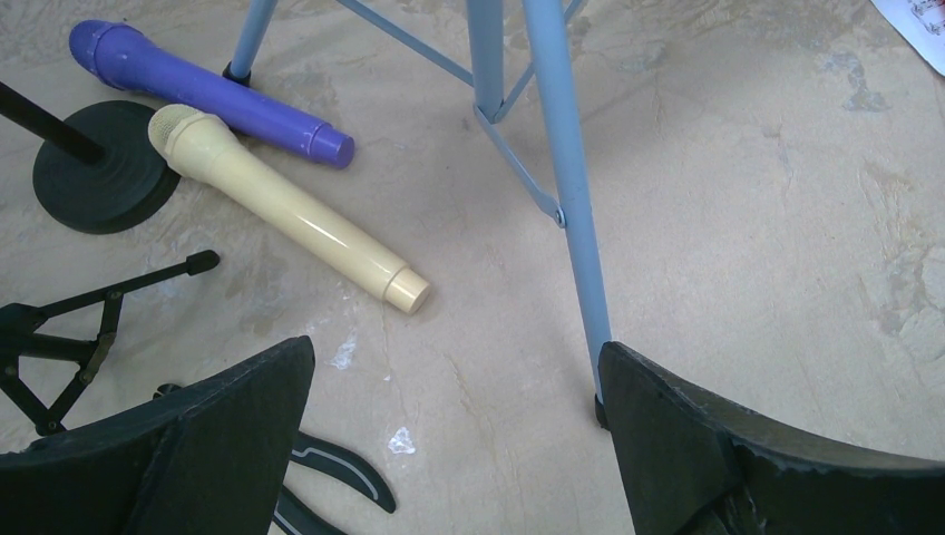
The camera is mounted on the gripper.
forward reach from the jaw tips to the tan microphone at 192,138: 20.9 centimetres
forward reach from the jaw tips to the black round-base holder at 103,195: 19.5 centimetres
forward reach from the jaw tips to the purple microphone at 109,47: 28.1 centimetres
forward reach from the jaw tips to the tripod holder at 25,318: 7.2 centimetres
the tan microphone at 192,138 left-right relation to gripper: Left
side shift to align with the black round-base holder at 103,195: Left 27.2 centimetres
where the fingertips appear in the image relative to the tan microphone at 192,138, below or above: Below
